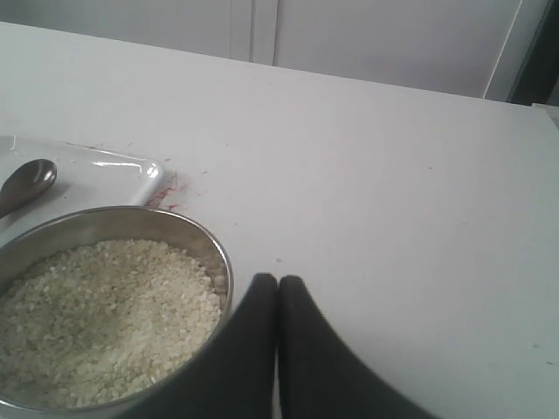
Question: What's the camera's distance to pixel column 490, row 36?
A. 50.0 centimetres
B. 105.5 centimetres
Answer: B

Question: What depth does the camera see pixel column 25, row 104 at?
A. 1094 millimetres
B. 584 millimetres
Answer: B

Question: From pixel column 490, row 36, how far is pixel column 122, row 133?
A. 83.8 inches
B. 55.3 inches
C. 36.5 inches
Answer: C

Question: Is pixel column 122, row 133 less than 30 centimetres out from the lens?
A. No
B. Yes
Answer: A

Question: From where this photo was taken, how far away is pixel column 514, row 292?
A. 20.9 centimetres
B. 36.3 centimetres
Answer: B

